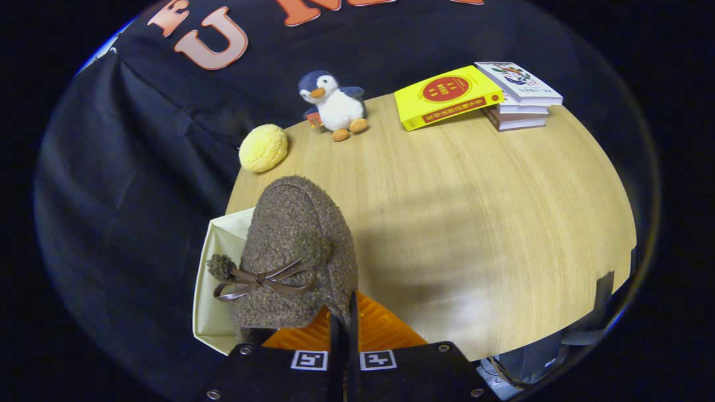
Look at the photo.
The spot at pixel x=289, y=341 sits 78 mm from the camera.
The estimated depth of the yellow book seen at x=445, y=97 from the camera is 423 mm.
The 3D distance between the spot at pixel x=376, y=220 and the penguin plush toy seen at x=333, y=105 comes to 353 mm.
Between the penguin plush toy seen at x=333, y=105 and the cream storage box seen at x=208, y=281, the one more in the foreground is the cream storage box.
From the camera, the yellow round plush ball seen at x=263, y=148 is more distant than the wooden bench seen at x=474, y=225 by 224 mm.
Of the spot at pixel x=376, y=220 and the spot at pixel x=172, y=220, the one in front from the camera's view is the spot at pixel x=376, y=220.
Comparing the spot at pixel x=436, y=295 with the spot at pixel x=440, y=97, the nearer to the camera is the spot at pixel x=436, y=295.
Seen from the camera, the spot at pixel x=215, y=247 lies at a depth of 335 mm.
